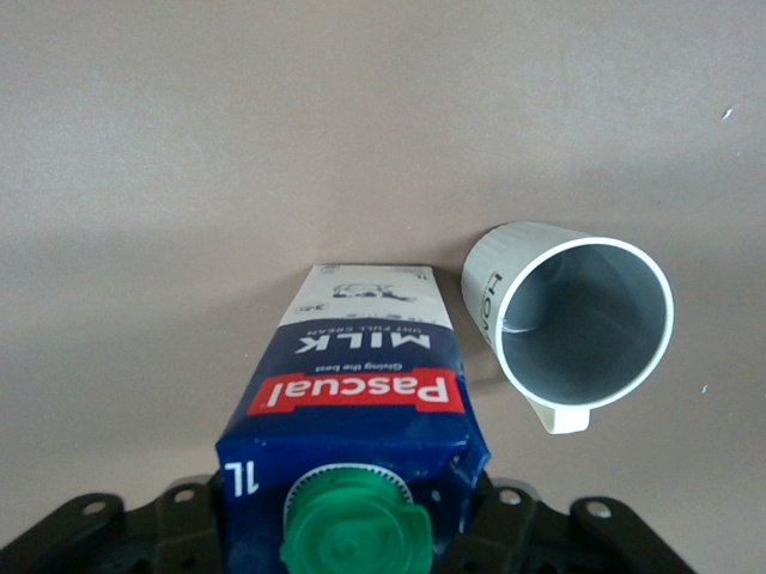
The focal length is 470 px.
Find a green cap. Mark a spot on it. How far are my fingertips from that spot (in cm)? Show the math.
Where the fingertips would meet: pixel (357, 467), depth ≈ 16.4 cm
Green cap: pixel (352, 523), depth ≈ 10.4 cm
Ahead = object depth - fingertip depth = 10.4 - 16.4 = -6.0 cm
Right of the fingertips ≈ 0.3 cm
Down from the fingertips ≈ -1.0 cm
Straight-line distance = √(ahead² + right² + down²) = √((-6.0)² + 0.3² + (-1.0)²) = 6.1 cm
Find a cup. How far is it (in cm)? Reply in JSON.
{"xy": [570, 307], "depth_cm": 29.4}
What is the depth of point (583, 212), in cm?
29.3
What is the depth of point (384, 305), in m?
0.207
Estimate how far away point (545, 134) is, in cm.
28.0
